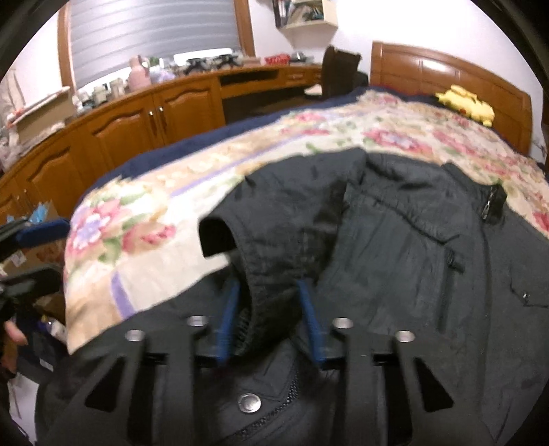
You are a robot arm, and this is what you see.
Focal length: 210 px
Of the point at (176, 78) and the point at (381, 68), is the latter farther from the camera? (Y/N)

Y.

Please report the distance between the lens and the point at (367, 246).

0.189 m.

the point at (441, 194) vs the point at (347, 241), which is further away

The point at (441, 194).

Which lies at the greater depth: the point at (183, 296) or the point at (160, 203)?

The point at (160, 203).

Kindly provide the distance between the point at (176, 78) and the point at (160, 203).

1.018 m.

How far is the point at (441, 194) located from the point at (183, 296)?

0.360 m.

